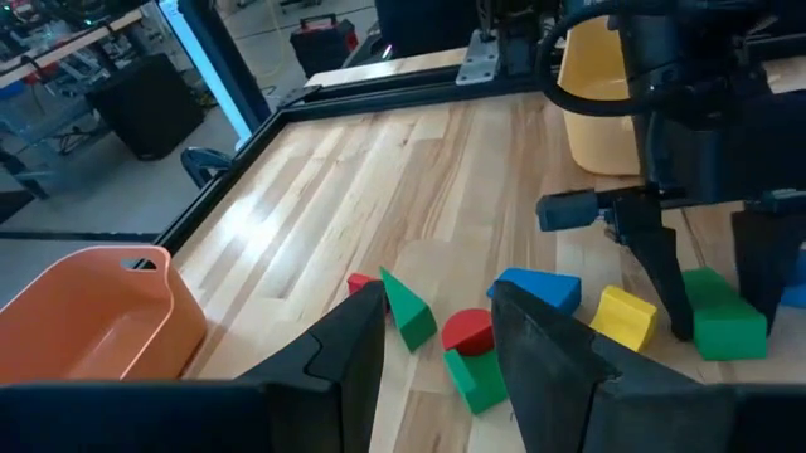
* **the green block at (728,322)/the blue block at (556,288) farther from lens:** blue block
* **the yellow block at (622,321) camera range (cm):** 23.2
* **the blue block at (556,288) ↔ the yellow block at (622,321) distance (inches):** 1.7
